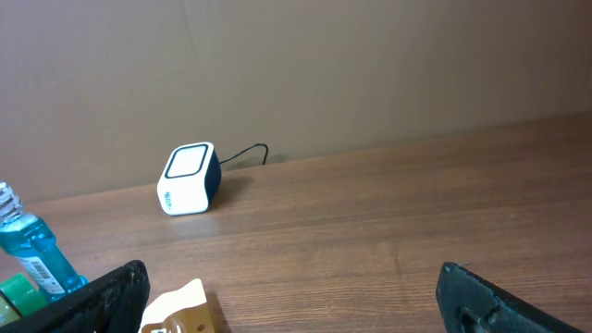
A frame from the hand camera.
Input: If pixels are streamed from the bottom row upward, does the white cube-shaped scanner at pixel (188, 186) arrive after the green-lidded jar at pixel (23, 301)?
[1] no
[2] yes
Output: 2
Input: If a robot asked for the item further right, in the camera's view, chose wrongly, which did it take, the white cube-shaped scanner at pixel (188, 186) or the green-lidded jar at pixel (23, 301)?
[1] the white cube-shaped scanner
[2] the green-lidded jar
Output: 2
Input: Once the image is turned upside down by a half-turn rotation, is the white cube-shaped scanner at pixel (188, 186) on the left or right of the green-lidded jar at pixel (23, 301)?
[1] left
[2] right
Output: 1
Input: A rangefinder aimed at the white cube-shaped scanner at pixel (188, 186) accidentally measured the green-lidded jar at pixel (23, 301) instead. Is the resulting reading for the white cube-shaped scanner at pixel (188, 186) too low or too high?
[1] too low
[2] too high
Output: 1
